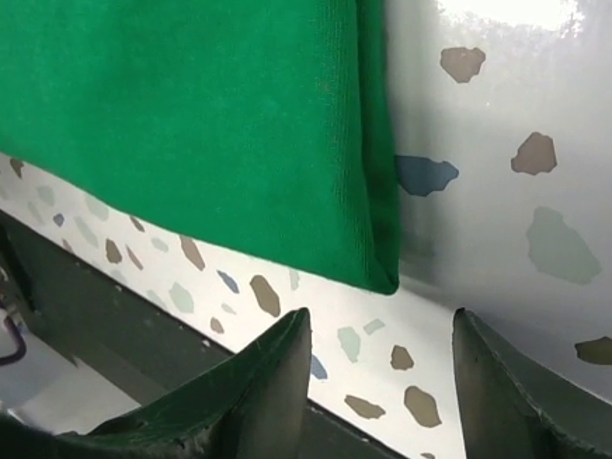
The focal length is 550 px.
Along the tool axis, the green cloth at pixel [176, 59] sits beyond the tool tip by 3.8 cm.
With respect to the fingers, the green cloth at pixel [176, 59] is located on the left.
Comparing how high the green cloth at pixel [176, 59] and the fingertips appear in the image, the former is higher.
